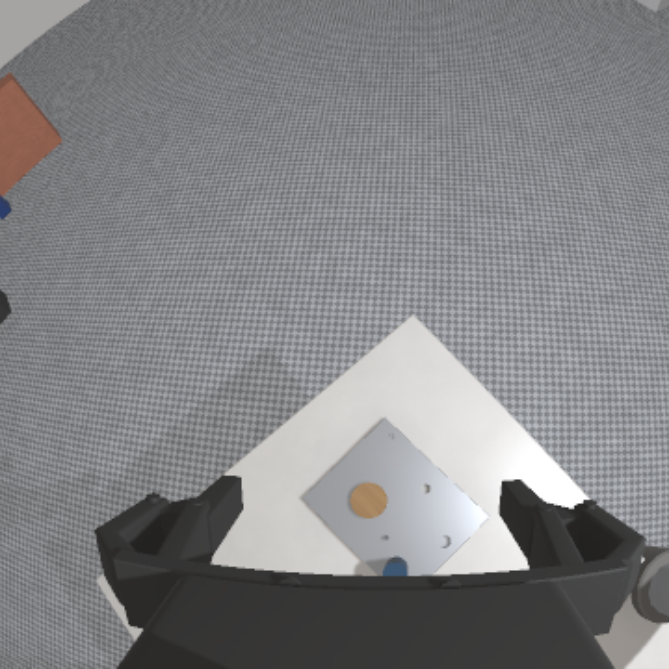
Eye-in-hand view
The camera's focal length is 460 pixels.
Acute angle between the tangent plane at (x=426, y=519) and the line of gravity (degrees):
90
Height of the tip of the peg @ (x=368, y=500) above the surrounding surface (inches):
0.3
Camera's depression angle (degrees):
68
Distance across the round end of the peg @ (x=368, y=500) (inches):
1.5
